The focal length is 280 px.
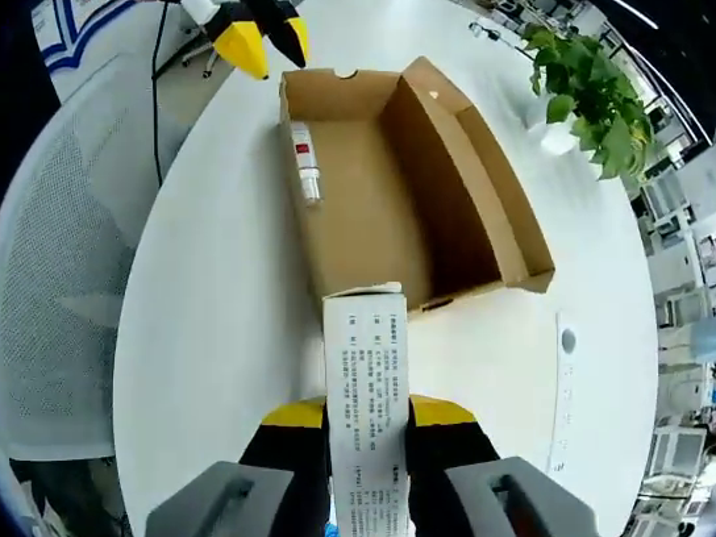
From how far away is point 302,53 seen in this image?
171 millimetres

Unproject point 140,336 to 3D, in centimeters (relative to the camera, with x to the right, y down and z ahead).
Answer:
(-22.6, 6.7, 21.6)

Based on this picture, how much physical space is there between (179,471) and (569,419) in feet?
1.709

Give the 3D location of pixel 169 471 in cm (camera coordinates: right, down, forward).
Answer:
(-19.7, 20.5, 17.6)

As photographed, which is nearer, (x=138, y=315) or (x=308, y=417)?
(x=308, y=417)

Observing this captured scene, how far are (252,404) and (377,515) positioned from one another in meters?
0.191

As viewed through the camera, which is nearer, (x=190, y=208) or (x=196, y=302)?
(x=196, y=302)

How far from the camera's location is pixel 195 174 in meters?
0.285

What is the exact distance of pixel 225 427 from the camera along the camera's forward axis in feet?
0.693

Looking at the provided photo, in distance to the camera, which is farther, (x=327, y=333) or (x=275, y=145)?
(x=275, y=145)

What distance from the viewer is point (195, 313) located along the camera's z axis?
0.239 meters

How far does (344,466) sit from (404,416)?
0.027 metres

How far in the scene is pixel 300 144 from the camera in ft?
0.954

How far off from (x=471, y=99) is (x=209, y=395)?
0.658 meters

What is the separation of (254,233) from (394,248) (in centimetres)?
15.2

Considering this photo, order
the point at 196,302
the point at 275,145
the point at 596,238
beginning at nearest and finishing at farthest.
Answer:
1. the point at 196,302
2. the point at 275,145
3. the point at 596,238

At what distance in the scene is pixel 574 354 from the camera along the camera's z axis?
32.5 cm

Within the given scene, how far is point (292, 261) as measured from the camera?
27.9 centimetres

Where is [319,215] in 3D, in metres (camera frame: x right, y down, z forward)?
(-0.042, -0.058, 0.296)

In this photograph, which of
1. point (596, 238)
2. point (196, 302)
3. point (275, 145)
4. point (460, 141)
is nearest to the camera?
point (196, 302)

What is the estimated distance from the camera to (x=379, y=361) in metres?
0.088

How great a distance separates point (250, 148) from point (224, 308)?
0.665ft

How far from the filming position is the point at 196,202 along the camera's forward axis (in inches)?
10.83
